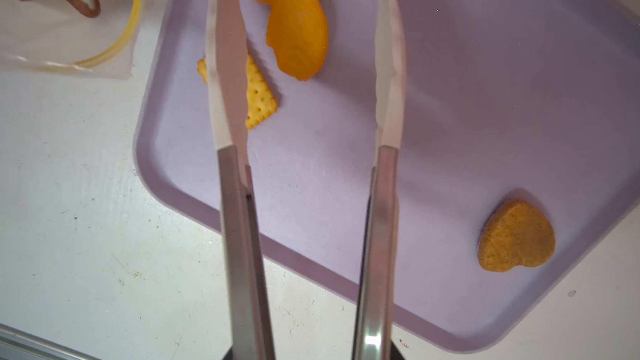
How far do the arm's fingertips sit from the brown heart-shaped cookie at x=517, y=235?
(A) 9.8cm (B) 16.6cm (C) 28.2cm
(B) 16.6cm
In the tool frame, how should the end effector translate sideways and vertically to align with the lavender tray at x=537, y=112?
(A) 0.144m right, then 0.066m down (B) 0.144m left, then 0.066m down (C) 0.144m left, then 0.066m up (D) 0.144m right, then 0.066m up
(D) 0.144m right, then 0.066m up
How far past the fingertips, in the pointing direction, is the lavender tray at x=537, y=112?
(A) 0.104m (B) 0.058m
(A) 0.104m
